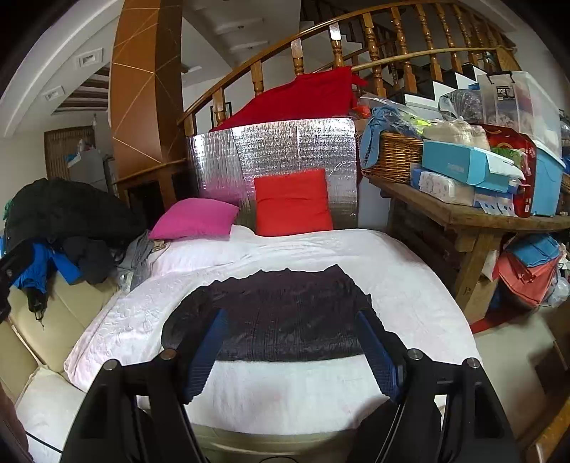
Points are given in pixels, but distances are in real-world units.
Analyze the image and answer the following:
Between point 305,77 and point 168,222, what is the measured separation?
1.104 meters

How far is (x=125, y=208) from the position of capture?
84.5cm

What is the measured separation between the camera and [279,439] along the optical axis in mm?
311

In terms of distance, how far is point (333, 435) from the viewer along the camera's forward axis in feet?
1.009

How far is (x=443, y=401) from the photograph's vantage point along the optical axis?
0.271 metres

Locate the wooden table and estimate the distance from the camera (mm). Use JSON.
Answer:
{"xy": [474, 216], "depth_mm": 479}

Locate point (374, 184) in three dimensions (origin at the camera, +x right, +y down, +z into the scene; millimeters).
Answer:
(485, -378, 1146)

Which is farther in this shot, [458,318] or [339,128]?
[339,128]

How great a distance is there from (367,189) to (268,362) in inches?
46.43

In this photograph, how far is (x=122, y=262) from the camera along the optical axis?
0.767m

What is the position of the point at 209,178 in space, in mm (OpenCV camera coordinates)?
(-502, -459, 1271)

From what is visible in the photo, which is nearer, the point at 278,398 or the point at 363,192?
the point at 278,398

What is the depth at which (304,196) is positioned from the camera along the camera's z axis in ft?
3.861

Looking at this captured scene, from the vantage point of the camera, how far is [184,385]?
0.205ft

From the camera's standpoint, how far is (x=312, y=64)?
8.496ft

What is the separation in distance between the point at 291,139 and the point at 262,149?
0.608 ft

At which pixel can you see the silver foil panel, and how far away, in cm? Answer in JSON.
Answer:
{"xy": [271, 150], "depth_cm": 118.7}

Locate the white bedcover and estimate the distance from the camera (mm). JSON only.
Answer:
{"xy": [392, 271], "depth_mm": 717}

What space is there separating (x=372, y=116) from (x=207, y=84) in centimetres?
460.4

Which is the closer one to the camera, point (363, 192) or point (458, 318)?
point (458, 318)
